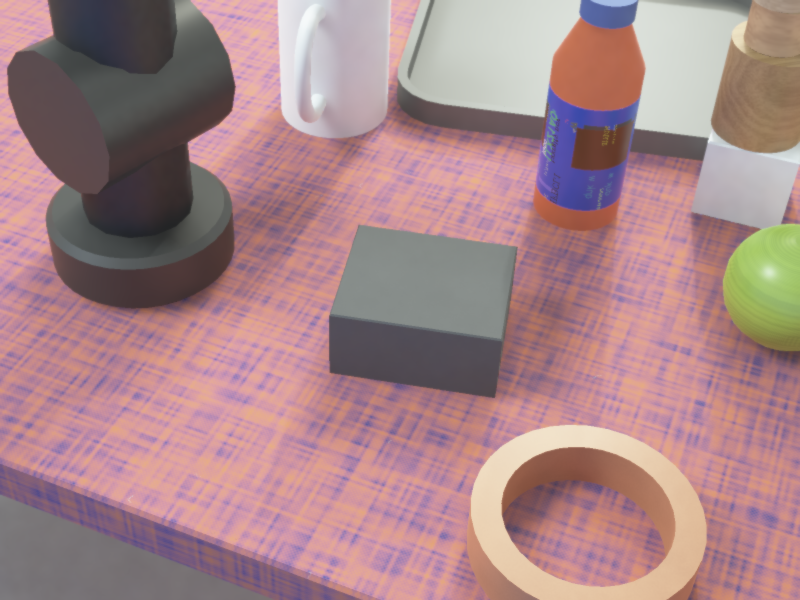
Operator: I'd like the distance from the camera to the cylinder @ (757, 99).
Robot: 0.667 m.
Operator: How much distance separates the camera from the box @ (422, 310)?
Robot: 0.596 m.
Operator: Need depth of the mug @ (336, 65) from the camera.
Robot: 0.738 m.
